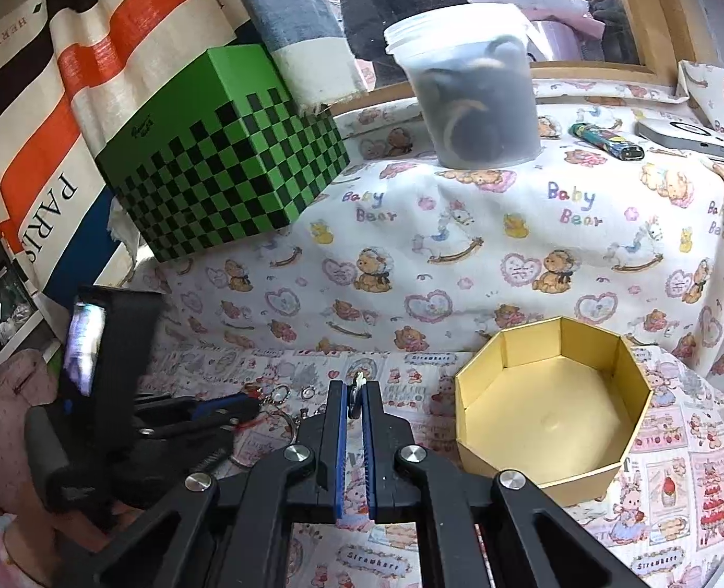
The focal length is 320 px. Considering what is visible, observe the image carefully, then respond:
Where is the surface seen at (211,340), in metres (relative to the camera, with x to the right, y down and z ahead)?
(-0.191, 0.058, 0.372)

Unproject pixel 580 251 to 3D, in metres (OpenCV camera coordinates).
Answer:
(0.138, -0.029, 0.168)

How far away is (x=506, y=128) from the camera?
162mm

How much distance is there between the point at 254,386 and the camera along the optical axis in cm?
29.5

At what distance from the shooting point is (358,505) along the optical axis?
17.1cm

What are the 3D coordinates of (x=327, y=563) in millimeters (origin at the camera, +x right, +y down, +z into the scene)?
(-20, 161, 141)

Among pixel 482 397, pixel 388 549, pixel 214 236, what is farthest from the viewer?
pixel 214 236

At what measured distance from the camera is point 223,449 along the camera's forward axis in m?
0.15

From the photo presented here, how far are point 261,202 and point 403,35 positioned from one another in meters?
0.14

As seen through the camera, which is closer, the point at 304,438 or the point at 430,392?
the point at 304,438

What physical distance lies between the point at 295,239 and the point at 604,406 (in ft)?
0.83

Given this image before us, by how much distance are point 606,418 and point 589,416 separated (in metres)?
0.01

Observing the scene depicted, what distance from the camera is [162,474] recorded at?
107mm

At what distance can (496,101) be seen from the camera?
0.15 metres

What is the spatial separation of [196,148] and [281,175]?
0.06 meters

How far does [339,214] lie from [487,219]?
98mm

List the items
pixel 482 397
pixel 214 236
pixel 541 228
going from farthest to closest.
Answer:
1. pixel 214 236
2. pixel 482 397
3. pixel 541 228

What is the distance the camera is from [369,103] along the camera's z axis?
0.28 m

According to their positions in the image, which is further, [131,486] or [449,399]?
[449,399]

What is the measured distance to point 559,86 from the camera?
7.56 inches

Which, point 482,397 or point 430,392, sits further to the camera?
point 430,392

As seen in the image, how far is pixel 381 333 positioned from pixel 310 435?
0.623ft

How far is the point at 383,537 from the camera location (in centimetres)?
14.8
